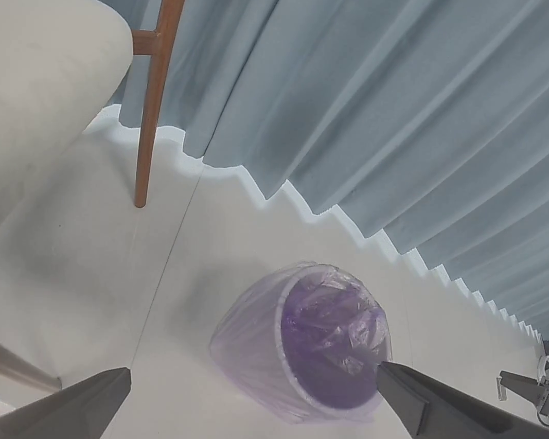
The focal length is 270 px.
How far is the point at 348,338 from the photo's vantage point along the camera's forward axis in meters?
0.423

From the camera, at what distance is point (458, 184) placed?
0.771m

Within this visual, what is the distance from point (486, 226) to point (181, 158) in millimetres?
1069

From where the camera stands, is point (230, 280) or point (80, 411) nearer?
point (80, 411)

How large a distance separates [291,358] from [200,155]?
0.552m

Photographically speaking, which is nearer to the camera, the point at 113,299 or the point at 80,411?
the point at 80,411

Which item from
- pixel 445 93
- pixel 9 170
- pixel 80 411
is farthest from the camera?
pixel 445 93

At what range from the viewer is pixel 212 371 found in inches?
18.47

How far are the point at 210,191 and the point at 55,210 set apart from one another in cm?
39.5

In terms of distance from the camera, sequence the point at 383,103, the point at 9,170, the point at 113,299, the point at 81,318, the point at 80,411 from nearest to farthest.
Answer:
1. the point at 80,411
2. the point at 9,170
3. the point at 81,318
4. the point at 113,299
5. the point at 383,103

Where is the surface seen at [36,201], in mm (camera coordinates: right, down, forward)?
(-515, -48, 450)

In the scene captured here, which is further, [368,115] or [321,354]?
[368,115]

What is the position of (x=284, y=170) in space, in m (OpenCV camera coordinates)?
(0.027, -0.129, 0.702)

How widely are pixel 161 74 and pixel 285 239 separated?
539mm

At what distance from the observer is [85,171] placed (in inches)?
21.79

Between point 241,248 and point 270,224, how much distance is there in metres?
0.137

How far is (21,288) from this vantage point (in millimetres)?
355

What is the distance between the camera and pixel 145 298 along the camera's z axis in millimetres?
481

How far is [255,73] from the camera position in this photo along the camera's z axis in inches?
21.15

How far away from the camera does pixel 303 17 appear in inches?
17.97

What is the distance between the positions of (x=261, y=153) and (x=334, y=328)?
0.509m

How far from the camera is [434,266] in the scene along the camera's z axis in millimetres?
1025

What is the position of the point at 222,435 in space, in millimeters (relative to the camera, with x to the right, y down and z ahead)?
(-90, 405, 404)
